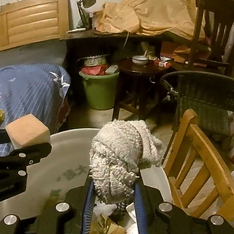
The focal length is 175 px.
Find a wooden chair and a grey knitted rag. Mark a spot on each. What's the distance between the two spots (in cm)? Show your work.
Wooden chair: pixel (202, 171), depth ≈ 31.9 cm
Grey knitted rag: pixel (122, 160), depth ≈ 11.4 cm
Gap in the image plane ≈ 18.9 cm
Depth gap = 31.9 - 11.4 = 20.5 cm
Total distance = sqrt(gap in the image plane^2 + depth gap^2) = sqrt(18.9^2 + 20.5^2) = 27.9 cm
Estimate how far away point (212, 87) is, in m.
0.544
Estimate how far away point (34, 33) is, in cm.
153.0
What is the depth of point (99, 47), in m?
1.260
